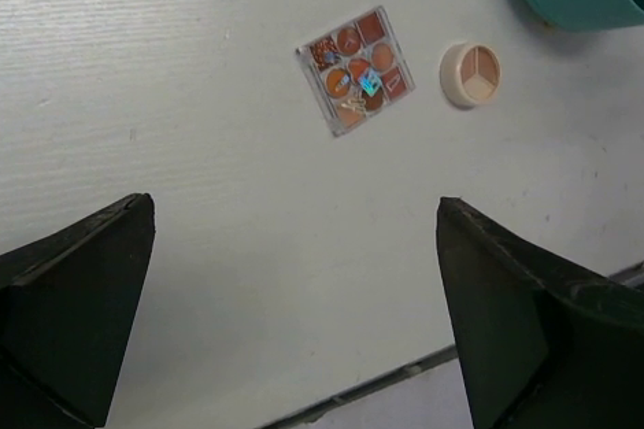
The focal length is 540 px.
**Going sideways from the left border of the picture to the palette @ (354,66), would the path cross the round beige compact @ (469,66)'s horizontal position?**
no

**If a scanner swept across the photo starting from its right edge, which would it reach first, the palette @ (354,66) or the round beige compact @ (469,66)?**
the round beige compact

